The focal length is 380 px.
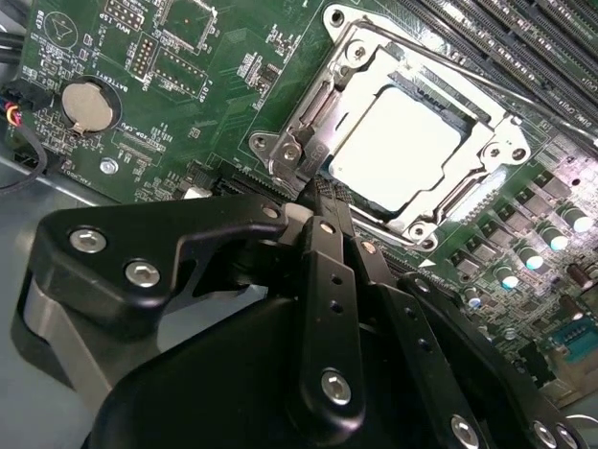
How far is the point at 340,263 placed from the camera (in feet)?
0.33

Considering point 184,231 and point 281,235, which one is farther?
point 281,235

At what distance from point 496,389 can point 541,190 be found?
0.11 meters

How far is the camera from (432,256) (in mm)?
190

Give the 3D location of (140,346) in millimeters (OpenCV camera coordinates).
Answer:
(-29, 22, 69)

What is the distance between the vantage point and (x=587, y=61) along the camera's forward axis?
13.8cm

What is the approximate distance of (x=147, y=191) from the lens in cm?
17.6

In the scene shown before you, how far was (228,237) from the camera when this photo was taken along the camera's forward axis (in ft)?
0.31

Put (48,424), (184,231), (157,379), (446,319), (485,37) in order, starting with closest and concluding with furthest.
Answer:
1. (157,379)
2. (184,231)
3. (446,319)
4. (485,37)
5. (48,424)

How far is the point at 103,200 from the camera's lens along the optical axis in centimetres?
17.6

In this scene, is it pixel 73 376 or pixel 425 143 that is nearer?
pixel 73 376

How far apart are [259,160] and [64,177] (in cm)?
9.1

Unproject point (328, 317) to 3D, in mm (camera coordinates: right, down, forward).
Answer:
(6, 19, 78)

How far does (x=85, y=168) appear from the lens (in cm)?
17.0

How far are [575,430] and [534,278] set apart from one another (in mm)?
128

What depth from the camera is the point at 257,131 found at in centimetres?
15.8

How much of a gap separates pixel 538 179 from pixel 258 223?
13.1 cm

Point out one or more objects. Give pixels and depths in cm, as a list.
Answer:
- green motherboard (185, 90): 15.0 cm
- cpu cover (491, 149): 15.2 cm
- coin battery (91, 104): 14.9 cm
